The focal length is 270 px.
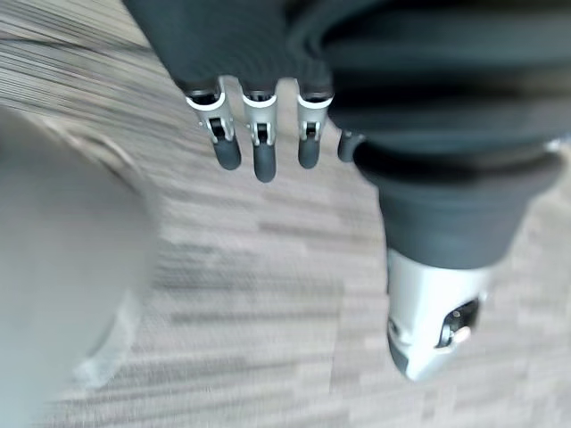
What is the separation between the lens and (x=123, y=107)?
0.522 m

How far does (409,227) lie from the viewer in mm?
96

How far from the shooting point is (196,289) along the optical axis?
596mm

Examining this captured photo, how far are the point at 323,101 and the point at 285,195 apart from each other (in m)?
0.542

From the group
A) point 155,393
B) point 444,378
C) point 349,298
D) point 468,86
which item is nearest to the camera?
point 468,86

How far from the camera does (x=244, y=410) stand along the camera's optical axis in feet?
2.159

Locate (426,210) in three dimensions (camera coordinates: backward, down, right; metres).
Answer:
(-0.086, -0.004, 0.042)

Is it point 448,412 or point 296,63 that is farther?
point 448,412

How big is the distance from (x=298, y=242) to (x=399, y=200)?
0.632 metres

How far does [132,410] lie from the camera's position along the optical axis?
1.784 ft

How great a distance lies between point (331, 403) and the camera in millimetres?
787

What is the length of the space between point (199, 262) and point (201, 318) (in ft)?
0.415

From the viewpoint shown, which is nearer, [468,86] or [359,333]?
[468,86]

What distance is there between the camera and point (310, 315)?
29.25 inches

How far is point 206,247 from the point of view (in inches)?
23.73

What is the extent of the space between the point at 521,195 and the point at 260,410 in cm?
78.7

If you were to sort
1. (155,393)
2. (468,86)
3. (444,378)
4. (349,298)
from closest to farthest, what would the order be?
(468,86) < (155,393) < (349,298) < (444,378)

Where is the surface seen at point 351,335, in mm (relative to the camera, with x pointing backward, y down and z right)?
(-813, 342, 178)

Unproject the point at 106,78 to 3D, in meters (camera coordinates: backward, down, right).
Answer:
(-0.509, -0.273, -0.352)

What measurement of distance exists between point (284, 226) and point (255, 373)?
370mm

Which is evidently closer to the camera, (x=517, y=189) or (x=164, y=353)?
(x=517, y=189)

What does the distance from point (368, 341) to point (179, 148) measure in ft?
2.504

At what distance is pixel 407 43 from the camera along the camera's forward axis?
5.2 cm
